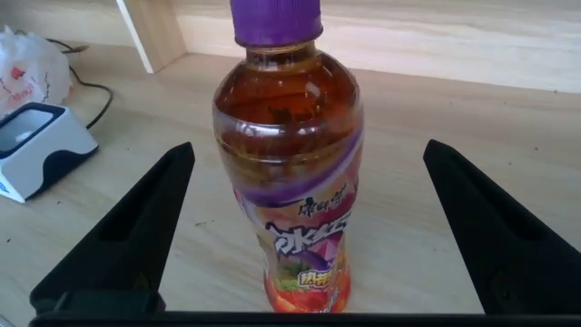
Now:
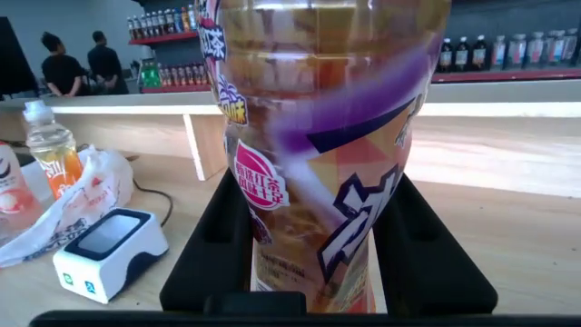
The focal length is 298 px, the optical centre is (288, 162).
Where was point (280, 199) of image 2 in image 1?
moved
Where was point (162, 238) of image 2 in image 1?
[88, 135]
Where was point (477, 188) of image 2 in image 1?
[453, 82]
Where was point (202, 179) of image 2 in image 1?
[151, 72]
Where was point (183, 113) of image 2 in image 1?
out of view
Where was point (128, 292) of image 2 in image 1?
[49, 191]
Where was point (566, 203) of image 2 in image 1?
[548, 99]
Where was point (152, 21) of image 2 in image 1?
out of view
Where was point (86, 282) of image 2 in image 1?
out of view
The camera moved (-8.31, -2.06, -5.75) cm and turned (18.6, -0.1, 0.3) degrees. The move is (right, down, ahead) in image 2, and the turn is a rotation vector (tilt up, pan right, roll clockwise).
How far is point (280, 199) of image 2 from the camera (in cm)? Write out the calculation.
In image 1: it moved, so can't triangulate
Estimated depth ≈ 7.9 cm
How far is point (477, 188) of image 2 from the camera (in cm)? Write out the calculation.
In image 1: (453, 82)
Lens distortion: small
With the camera's turn undone = (453, 82) rotated by (-18.6, 0.1, -0.3) degrees = (448, 180)
Parallax in x = 448 - 477 = -29 px
Pixels from centre = 448 - 288 = 160 px
Depth = (focal length × move right - pixels from centre × move ahead) / parallax = (298 × (-8.31) - 160 × (-5.75)) / (-29) = (-2476.38 - (-920)) / (-29) = -1556.38 / (-29) = 53.7 cm
